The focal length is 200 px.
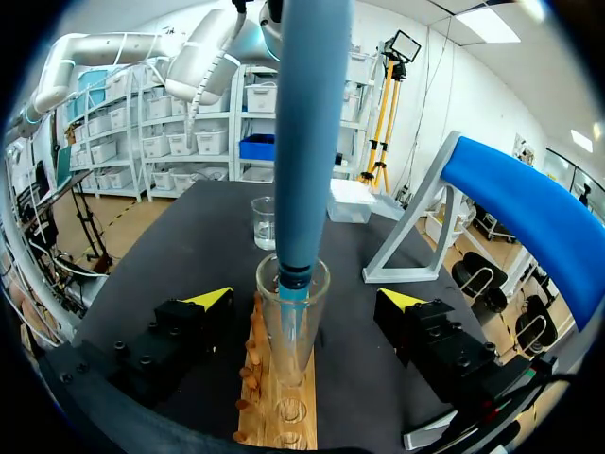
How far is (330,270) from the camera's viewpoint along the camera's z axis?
0.348m

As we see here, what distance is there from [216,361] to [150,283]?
0.180m

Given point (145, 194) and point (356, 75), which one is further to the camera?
point (145, 194)

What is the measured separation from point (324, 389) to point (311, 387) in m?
0.050

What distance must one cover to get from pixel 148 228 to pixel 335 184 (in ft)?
1.588

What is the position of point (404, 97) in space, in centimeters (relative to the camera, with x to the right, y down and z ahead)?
(114.5, -144.7, 181.4)

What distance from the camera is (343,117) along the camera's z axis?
149.0 centimetres

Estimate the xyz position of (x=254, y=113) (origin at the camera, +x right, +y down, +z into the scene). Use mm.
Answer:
(-433, -894, 1458)

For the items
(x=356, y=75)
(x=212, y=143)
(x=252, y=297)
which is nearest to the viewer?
(x=252, y=297)

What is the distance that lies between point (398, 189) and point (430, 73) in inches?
66.13

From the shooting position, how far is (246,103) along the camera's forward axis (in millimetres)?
1540

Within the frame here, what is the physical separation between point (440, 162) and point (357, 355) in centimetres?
27.5

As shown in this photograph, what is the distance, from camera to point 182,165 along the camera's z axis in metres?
1.917

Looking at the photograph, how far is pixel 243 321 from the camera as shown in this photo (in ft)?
0.776

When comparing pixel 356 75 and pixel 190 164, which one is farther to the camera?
pixel 190 164

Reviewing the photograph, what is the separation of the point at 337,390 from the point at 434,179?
0.954ft

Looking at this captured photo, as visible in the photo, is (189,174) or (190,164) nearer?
(189,174)

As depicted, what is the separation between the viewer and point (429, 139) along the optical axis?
2080 mm

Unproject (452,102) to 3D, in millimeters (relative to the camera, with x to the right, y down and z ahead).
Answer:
(1952, -1587, 1778)

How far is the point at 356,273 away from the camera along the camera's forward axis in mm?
341

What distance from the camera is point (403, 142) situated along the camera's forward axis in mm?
2103

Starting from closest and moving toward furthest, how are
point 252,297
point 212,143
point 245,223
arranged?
point 252,297
point 245,223
point 212,143

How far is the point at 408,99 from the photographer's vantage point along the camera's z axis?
5.978 feet
